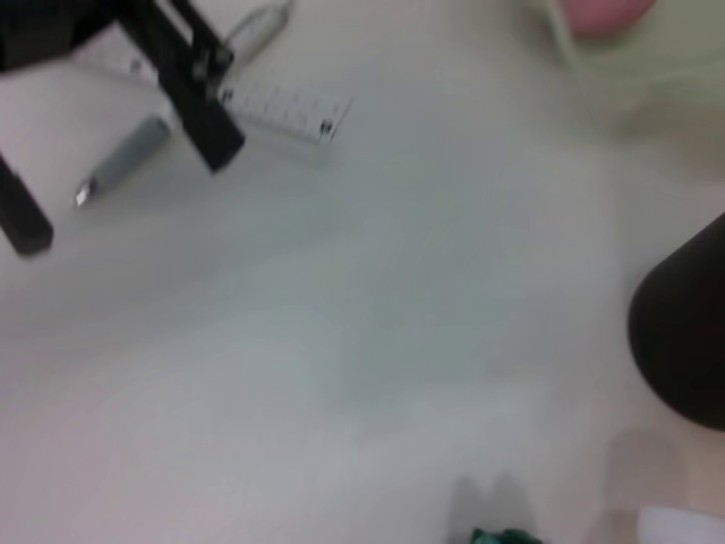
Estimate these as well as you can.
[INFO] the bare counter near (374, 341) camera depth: 0.29 m
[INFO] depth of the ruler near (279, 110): 0.32 m
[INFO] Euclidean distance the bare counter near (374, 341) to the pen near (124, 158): 0.14 m
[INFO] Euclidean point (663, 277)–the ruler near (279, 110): 0.18 m
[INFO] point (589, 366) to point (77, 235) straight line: 0.22 m
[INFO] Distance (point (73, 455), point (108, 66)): 0.18 m
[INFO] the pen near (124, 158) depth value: 0.30 m
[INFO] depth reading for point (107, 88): 0.32 m
